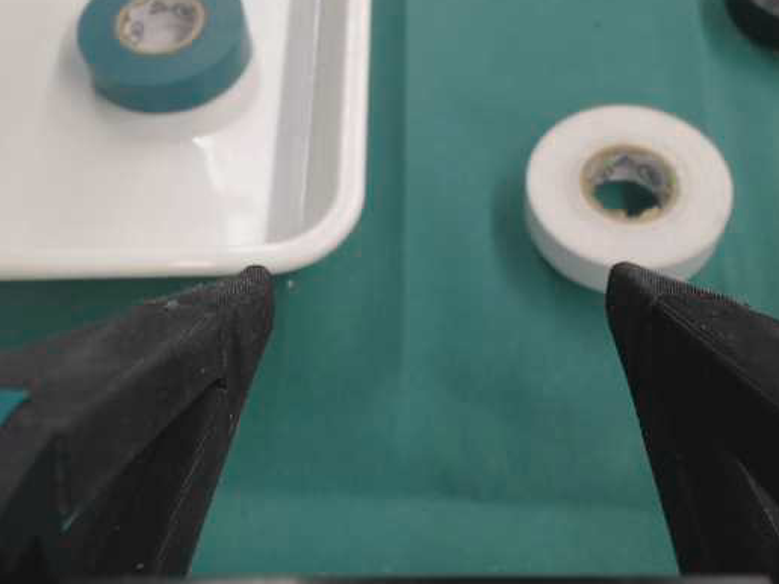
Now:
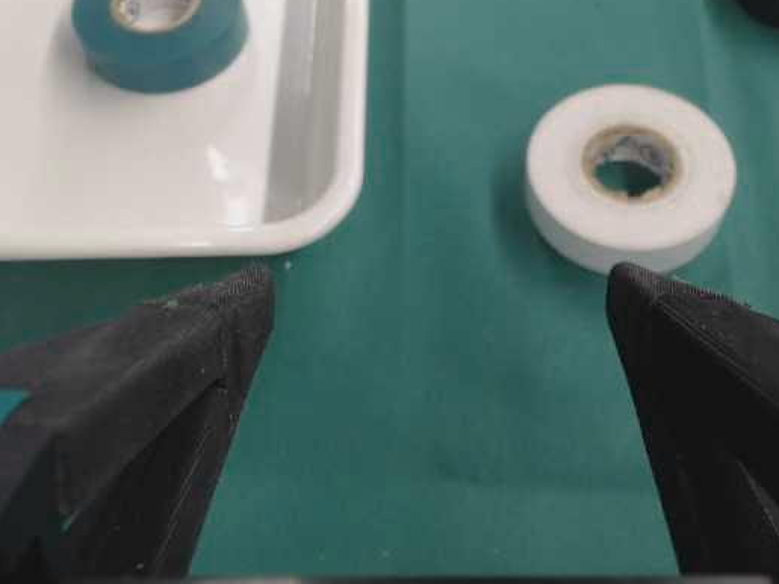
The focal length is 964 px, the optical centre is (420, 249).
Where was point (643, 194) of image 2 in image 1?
[641, 214]
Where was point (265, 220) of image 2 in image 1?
[267, 240]
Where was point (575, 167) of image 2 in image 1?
[574, 187]
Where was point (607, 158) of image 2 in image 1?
[605, 178]
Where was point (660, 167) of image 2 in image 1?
[658, 187]
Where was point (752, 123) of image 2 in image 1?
[750, 144]
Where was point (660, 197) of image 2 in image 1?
[658, 216]
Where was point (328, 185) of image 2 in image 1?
[330, 208]
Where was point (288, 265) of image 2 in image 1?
[290, 283]
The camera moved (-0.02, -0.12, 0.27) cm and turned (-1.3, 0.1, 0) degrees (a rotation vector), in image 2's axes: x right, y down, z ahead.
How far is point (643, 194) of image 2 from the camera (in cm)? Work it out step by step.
Same point in image 1: (641, 214)
Lens distortion: small
Corrected for the turn = (641, 214) rotated by (1.3, -0.1, 0) degrees = (639, 192)
Shift in x = 639 - 643 = -4 px, too small to triangulate
Depth ≈ 35.2 cm
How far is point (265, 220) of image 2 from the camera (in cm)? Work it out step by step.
Same point in image 1: (267, 240)
Lens distortion: small
Corrected for the turn = (267, 240) rotated by (1.3, -0.1, 0) degrees = (265, 218)
Shift in y = 218 - 220 = -2 px, too small to triangulate
Depth ≈ 36.7 cm
